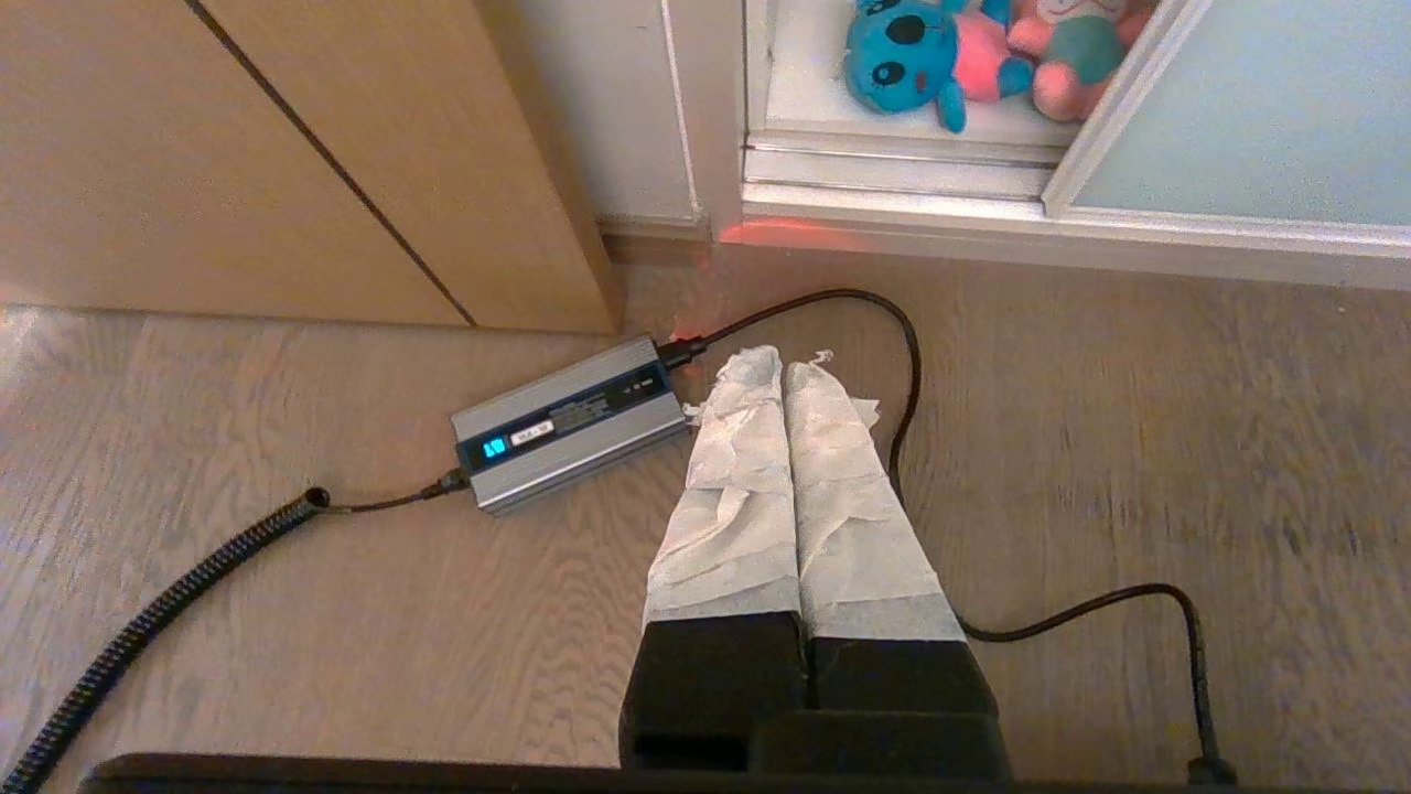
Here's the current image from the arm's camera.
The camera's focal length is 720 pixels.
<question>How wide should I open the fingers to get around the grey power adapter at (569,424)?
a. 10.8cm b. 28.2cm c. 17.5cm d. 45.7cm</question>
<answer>a</answer>
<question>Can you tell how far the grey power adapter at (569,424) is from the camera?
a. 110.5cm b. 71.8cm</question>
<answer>b</answer>
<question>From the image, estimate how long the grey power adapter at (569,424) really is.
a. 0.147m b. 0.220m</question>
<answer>b</answer>
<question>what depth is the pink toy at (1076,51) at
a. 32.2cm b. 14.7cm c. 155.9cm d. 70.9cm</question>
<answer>d</answer>
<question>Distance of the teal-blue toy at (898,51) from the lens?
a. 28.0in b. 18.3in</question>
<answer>a</answer>
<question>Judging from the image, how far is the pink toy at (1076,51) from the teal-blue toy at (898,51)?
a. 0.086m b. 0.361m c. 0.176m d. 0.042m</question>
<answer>c</answer>
